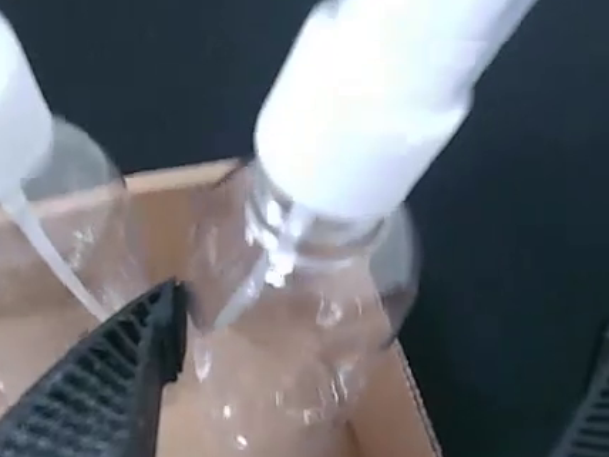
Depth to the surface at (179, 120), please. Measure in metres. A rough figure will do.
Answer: 0.23m.
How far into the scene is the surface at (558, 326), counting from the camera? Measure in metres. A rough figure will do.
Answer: 0.20m, roughly.
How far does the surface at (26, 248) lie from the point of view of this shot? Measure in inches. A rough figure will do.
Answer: 4in from the camera.
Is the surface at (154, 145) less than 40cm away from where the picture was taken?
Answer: yes
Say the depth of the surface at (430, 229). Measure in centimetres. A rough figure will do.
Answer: About 22cm from the camera.
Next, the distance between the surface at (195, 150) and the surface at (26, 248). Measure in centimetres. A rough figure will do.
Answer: 12cm
